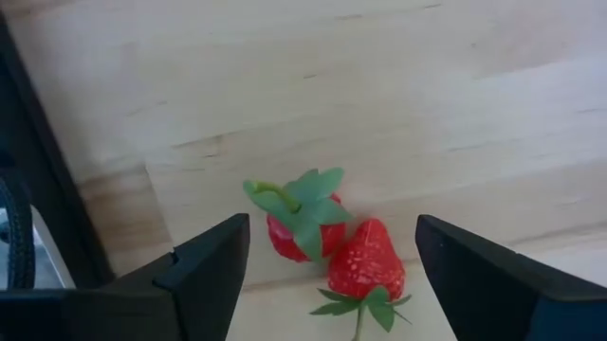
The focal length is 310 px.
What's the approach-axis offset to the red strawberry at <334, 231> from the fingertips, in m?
0.009 m
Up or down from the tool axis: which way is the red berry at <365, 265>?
down
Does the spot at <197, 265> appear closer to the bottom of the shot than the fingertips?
yes
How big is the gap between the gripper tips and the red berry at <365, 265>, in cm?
2.5 cm
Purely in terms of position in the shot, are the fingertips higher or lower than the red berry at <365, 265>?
higher
